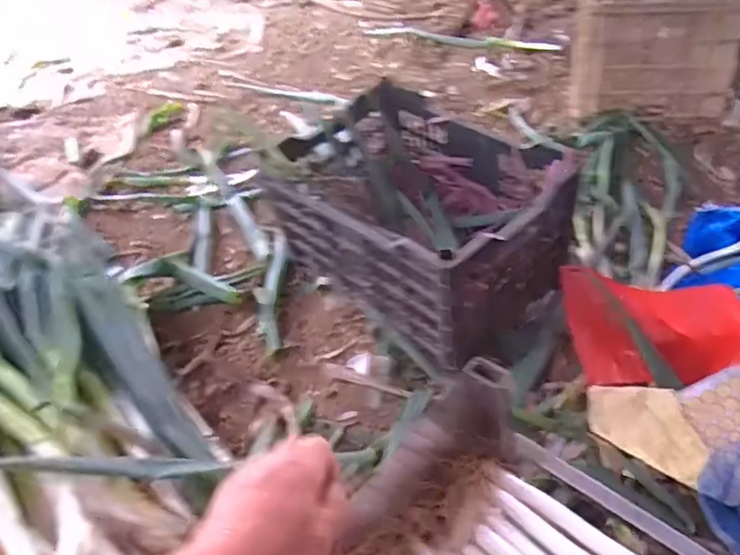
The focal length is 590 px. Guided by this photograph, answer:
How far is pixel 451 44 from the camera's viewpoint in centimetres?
177.4

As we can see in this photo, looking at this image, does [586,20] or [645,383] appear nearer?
[645,383]

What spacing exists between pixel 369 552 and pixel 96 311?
0.621 metres

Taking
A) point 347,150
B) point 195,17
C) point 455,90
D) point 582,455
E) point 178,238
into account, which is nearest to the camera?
point 582,455

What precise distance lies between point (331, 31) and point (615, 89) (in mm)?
1053

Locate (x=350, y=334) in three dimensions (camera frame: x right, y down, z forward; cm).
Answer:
(-3.3, 10.0, 105.4)

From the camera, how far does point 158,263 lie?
3.947 feet

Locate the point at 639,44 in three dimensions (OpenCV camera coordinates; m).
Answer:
(0.579, -0.503, 1.231)

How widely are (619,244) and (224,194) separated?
0.874 m

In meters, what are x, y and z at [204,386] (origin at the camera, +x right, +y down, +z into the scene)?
(-0.283, 0.187, 1.042)

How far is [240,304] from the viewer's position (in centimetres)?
113.0

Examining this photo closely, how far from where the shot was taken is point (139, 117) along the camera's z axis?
170.2 centimetres

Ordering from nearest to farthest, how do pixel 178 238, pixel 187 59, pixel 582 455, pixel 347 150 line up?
pixel 582 455
pixel 347 150
pixel 178 238
pixel 187 59

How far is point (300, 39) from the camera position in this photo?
6.616ft

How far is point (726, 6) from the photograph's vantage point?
1138 millimetres

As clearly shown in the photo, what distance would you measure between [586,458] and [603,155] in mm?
721

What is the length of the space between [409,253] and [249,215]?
596 millimetres

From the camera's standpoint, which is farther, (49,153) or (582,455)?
(49,153)

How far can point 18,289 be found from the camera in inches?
36.94

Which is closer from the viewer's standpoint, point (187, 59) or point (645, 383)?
point (645, 383)

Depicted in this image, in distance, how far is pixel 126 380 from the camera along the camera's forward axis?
0.895 m

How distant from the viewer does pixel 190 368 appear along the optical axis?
3.497 ft

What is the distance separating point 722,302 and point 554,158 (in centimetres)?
33.4
